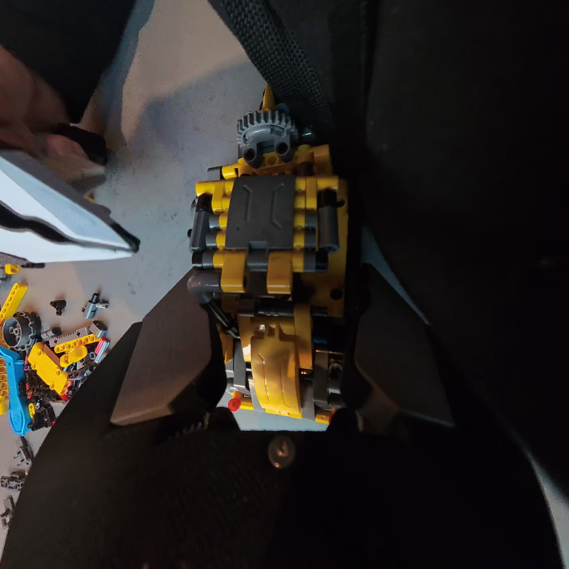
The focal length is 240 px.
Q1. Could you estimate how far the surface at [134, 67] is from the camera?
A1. 8.5in

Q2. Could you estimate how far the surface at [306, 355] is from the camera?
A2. 4.1in

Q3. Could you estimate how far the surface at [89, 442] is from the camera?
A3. 2.1in

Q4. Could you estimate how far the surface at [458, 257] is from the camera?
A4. 2.4in

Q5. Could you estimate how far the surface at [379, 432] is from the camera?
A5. 2.6in

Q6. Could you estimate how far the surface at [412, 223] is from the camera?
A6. 2.8in

